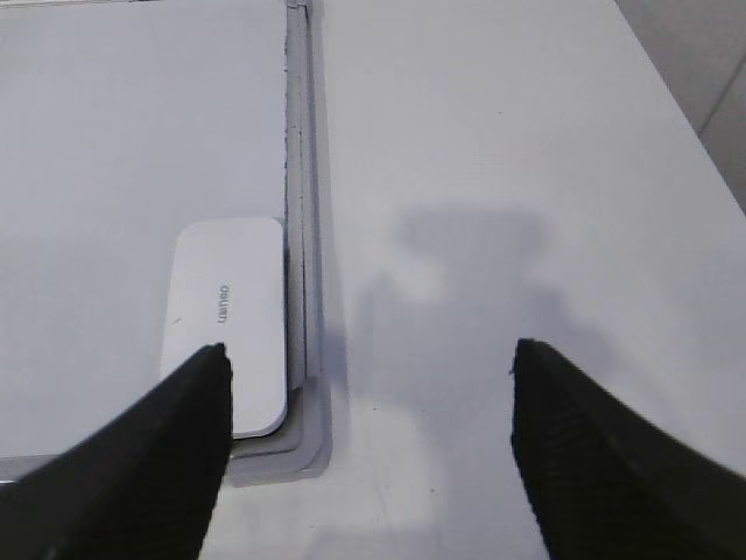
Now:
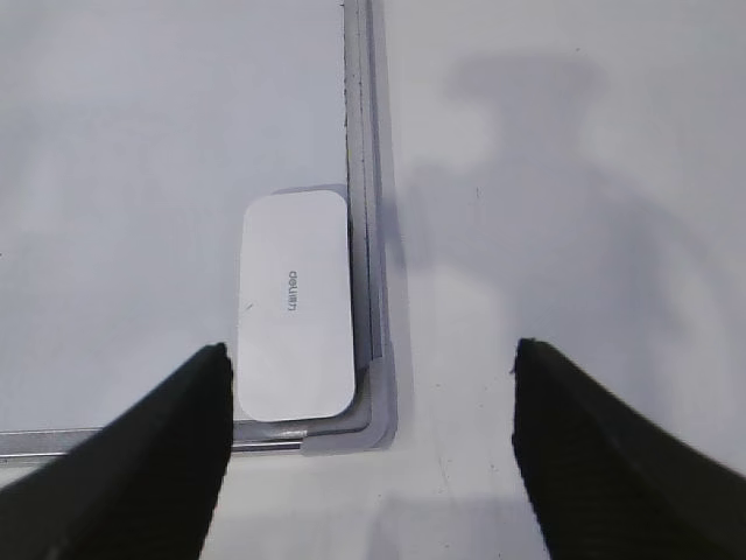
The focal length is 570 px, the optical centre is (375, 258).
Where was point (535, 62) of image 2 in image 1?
[462, 121]
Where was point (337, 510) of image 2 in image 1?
[263, 545]
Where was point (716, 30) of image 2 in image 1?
[618, 100]
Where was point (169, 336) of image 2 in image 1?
[86, 364]
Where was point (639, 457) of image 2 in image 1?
on the gripper
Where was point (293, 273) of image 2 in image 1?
[225, 288]
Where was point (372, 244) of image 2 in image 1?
[308, 271]
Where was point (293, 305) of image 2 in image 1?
[223, 317]
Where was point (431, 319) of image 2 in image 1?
[368, 343]
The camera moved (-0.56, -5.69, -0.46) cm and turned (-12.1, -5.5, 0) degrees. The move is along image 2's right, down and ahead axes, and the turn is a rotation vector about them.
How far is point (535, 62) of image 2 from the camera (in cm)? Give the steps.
Match in image 1: (462, 121)
Lens distortion: small
Without the rotation = (462, 121) rotated by (12.1, 5.5, 0) degrees = (529, -20)
Disparity in y = -20 - 62 = -82 px
Pixels from centre = -20 - 258 = -278 px
Depth = (focal length · move down - pixels from centre · move ahead) / disparity = (570 · (-5.69) - (-278) · (-0.46)) / (-82) = (-3243.3 - 127.88) / (-82) = -3371.18 / (-82) = 41.1 cm
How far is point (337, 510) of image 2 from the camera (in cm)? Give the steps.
Match in image 1: (263, 545)
Lens distortion: small
Without the rotation = (263, 545) rotated by (12.1, 5.5, 0) degrees = (325, 404)
Disparity in y = 404 - 510 = -106 px
Pixels from centre = 404 - 258 = 146 px
Depth = (focal length · move down - pixels from centre · move ahead) / disparity = (570 · (-5.69) - 146 · (-0.46)) / (-106) = (-3243.3 - (-67.16)) / (-106) = -3176.14 / (-106) = 30.0 cm
